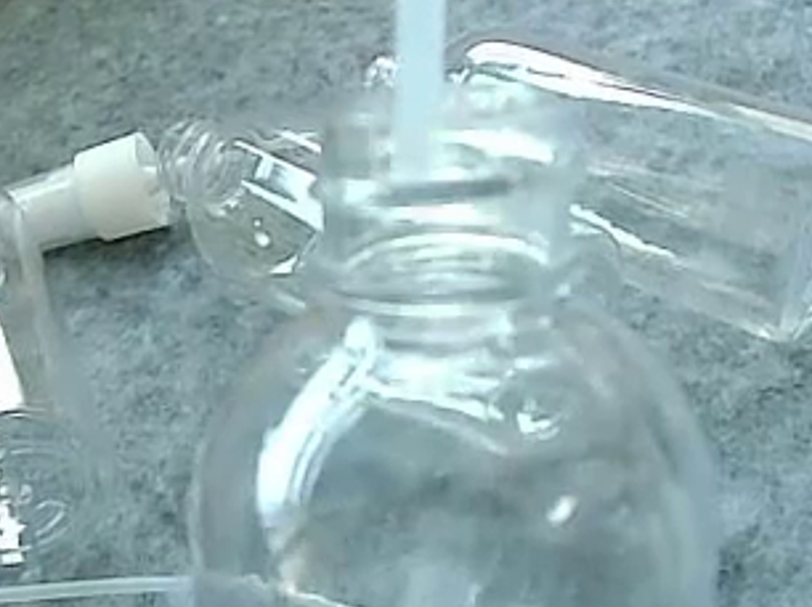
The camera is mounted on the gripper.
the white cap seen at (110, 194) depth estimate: 0.289 m
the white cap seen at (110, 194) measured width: 0.020 m
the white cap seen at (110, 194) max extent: 0.036 m
